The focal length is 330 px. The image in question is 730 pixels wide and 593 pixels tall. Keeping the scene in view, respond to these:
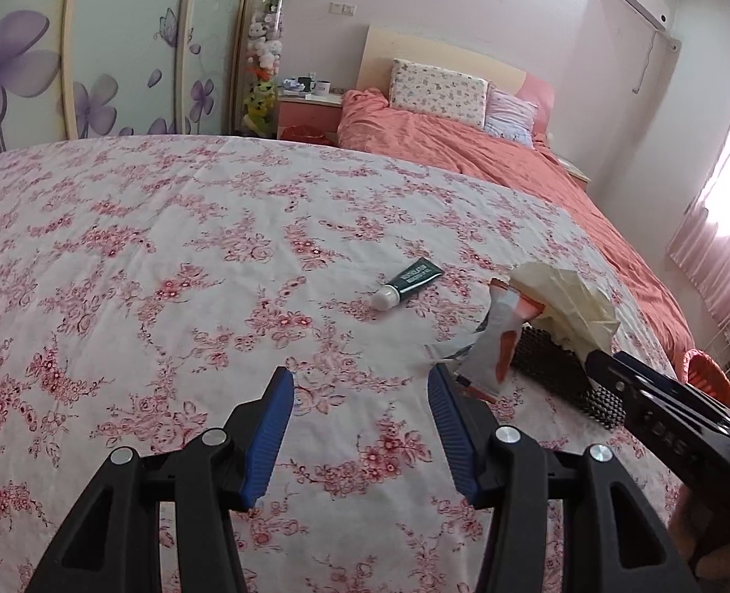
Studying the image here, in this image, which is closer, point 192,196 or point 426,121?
point 192,196

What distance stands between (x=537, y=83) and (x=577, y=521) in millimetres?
2789

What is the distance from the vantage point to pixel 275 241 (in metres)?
0.254

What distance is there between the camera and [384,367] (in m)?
0.192

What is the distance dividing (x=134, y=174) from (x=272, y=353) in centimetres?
29.6

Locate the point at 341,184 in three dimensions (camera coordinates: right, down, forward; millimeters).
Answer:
(-25, -123, 348)

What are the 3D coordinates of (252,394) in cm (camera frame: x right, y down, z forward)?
(-5.9, 5.1, 16.1)

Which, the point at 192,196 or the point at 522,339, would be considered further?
the point at 192,196

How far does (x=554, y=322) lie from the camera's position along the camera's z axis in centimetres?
21.4

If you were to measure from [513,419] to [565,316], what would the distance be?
0.083 metres

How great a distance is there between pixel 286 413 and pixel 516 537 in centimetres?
8.4

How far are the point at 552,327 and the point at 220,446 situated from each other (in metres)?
0.230

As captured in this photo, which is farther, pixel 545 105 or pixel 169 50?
pixel 545 105

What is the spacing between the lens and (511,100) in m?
1.899

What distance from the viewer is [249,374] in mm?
169

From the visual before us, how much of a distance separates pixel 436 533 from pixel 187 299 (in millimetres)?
200

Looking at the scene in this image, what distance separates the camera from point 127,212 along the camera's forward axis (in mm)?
242

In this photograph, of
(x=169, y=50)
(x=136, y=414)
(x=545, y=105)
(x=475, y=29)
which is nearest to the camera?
(x=136, y=414)

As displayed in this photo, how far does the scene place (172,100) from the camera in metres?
1.206

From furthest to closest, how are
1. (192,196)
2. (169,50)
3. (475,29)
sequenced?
1. (475,29)
2. (169,50)
3. (192,196)

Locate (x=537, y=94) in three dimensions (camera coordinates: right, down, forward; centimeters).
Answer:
(133.0, -154.5, 191.9)

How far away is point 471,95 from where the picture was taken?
1.823 meters

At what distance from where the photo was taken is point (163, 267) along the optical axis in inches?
8.14
